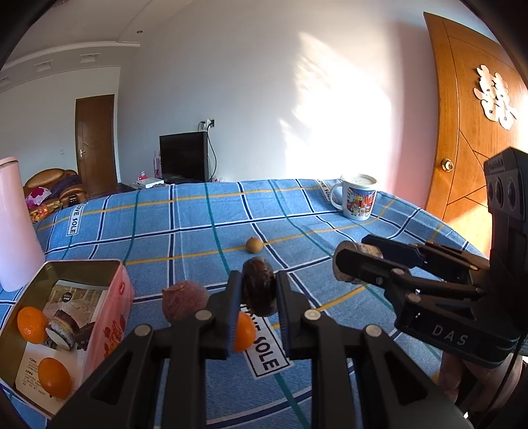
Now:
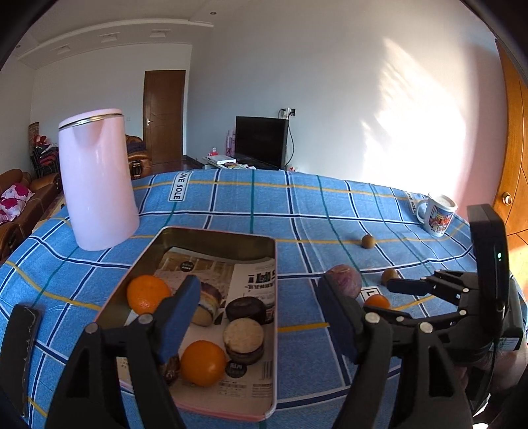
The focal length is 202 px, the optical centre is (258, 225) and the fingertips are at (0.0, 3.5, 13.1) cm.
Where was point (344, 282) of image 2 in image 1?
[175, 302]
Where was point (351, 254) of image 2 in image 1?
[229, 263]
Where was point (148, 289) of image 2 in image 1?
[28, 318]
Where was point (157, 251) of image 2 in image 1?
[46, 286]
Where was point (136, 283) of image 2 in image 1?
[21, 314]
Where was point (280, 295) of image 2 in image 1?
[135, 319]
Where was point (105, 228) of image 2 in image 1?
[14, 270]
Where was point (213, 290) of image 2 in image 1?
[67, 317]
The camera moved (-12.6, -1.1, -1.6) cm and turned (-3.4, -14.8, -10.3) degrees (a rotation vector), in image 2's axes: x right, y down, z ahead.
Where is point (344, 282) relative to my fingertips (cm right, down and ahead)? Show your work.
In image 1: (175, 302)
Lens distortion: too large to triangulate
Depth by eye ≈ 18.8 cm
Right of the camera ≈ 8.8 cm
Down from the camera ≈ 5.8 cm
From the fingertips = (right, down, depth) − fingertips = (8.8, 5.8, 18.8) − (0.0, 3.5, 13.1) = (8.8, 2.3, 5.7) cm
Is that point where the fingertips would close? no
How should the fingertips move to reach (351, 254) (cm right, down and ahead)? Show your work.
In image 1: (229, 263)
Lens distortion: too large to triangulate
Depth by eye ≈ 30.1 cm
Right of the camera ≈ 15.2 cm
Down from the camera ≈ 4.7 cm
From the fingertips = (right, down, depth) − fingertips = (15.2, 4.7, 30.1) − (0.0, 3.5, 13.1) = (15.2, 1.2, 17.0) cm
Is that point where the fingertips would close? no
